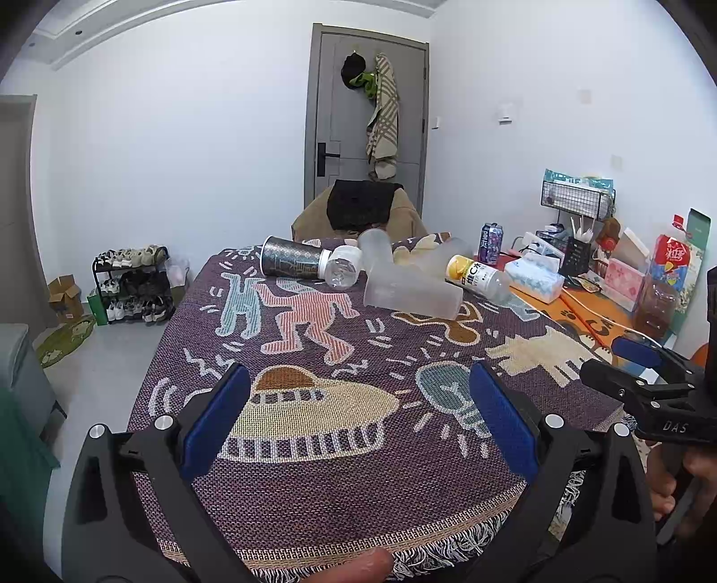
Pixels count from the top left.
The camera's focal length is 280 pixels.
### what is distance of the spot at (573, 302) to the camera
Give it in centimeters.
52.7 cm

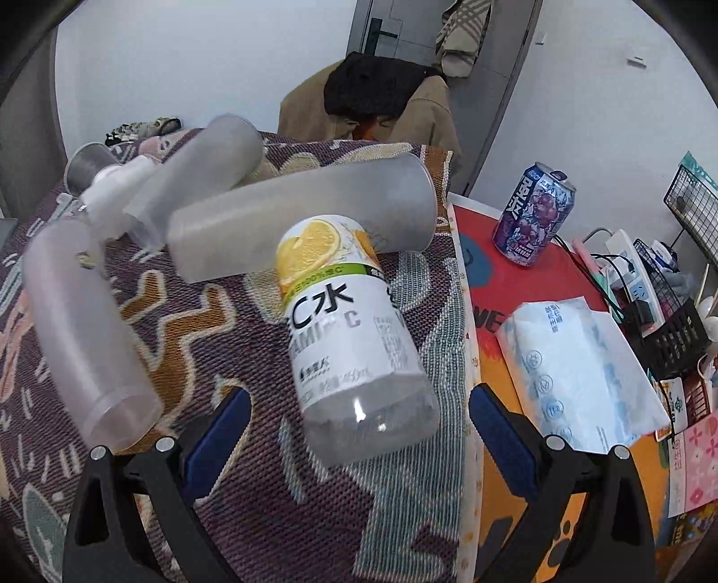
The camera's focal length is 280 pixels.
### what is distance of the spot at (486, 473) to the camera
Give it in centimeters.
14.3 cm

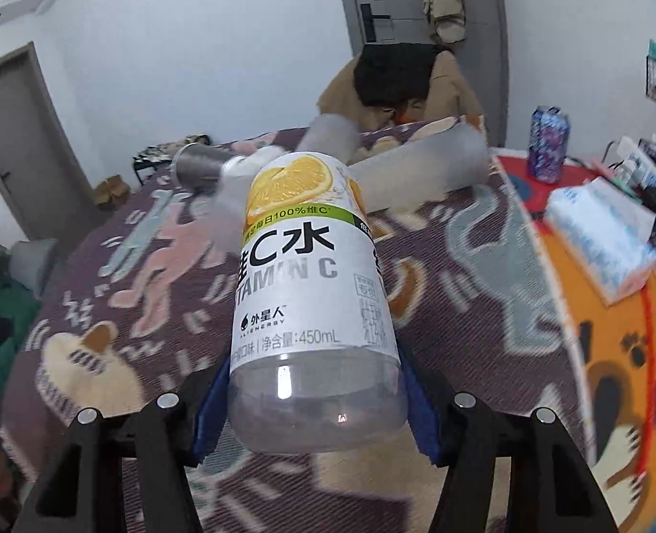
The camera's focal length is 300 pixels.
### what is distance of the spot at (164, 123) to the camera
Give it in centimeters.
173.0 cm

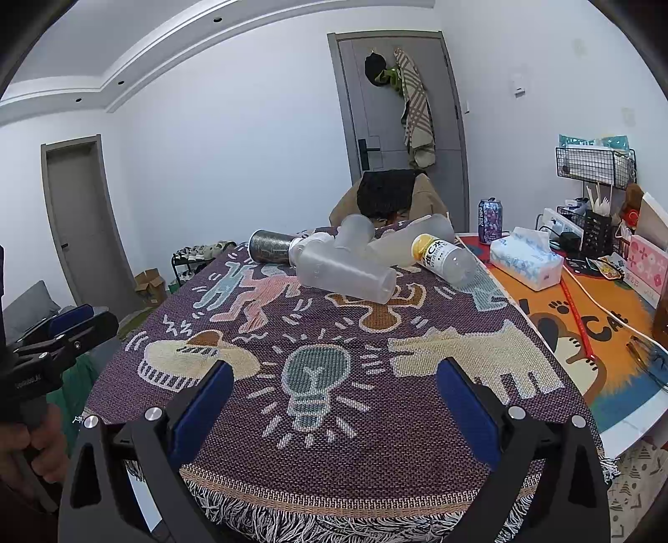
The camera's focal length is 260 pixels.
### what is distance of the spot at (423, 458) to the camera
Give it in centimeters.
16.6 cm

